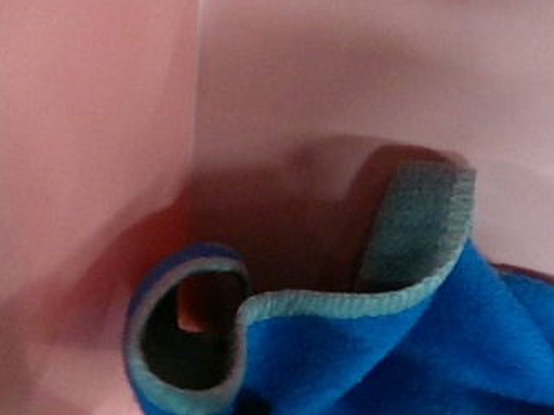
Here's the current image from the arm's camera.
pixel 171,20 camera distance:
0.157 meters
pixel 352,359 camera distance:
0.152 meters
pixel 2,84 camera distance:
0.104 meters
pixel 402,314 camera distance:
0.152 meters
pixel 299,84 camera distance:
0.176 meters
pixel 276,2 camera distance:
0.166 meters
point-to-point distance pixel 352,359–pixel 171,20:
0.092 meters
